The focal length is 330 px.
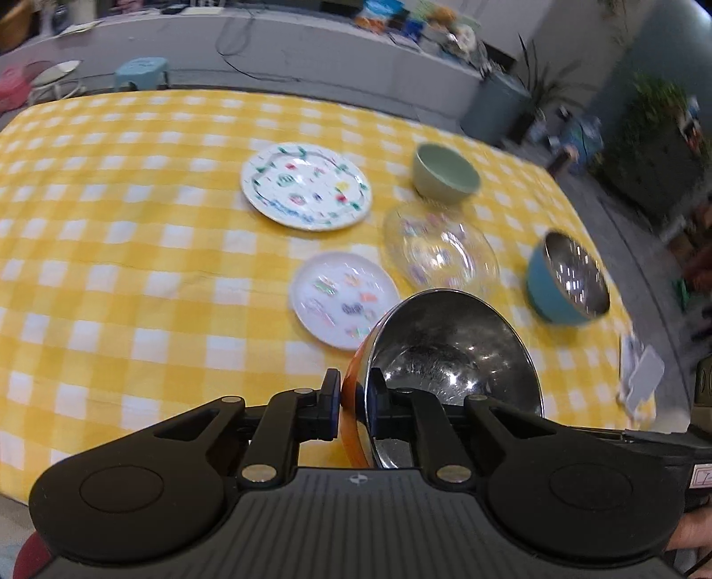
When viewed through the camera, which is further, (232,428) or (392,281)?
(392,281)

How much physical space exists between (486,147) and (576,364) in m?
0.459

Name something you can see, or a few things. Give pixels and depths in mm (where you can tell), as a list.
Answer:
- blue bowl (567, 286)
- glass bowl (440, 253)
- checked-cloth bench (134, 267): 247 mm
- green bowl (444, 173)

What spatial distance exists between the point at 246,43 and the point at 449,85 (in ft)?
3.423

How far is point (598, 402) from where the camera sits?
0.330m

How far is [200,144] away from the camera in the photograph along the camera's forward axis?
0.350m

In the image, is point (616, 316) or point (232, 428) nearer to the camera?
point (232, 428)

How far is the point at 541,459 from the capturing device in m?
0.056

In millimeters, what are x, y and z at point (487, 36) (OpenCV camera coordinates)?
(749, -1496, 1357)

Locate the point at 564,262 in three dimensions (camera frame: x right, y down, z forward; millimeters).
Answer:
(269, -45, 371)

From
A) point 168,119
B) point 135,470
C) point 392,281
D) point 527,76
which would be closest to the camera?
point 135,470

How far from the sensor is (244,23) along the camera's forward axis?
1.057m

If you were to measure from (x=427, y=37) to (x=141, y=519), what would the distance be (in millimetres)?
1933

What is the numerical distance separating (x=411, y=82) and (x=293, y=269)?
1.598 meters

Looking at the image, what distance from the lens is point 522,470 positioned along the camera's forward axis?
0.176ft

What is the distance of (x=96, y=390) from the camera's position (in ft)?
0.611

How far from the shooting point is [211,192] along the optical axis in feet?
1.036

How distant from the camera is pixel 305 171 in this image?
1.204ft
